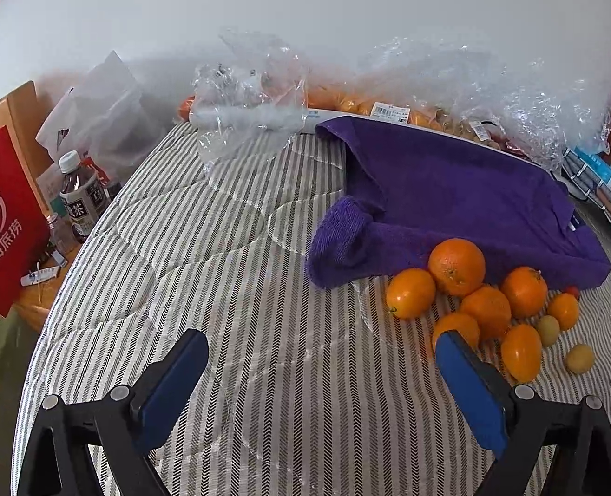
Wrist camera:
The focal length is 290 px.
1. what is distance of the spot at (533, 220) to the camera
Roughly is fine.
261 mm
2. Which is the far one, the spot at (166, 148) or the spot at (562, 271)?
the spot at (166, 148)
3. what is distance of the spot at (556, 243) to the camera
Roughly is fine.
238 mm
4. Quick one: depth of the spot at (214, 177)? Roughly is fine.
286 mm
